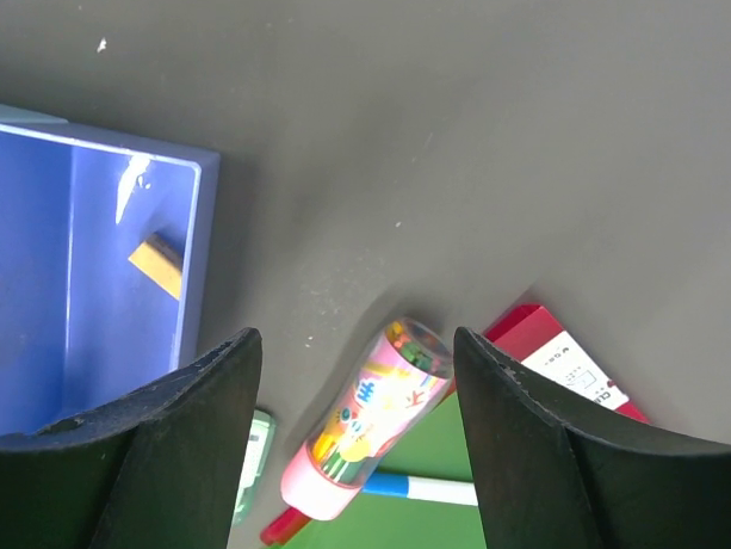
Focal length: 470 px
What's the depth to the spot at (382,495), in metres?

0.308

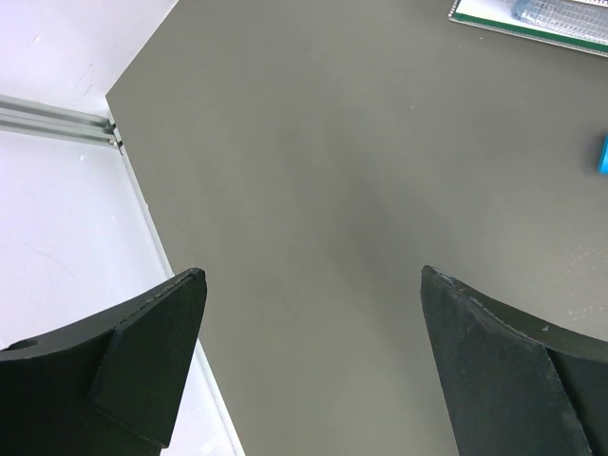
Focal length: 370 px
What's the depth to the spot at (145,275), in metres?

0.488

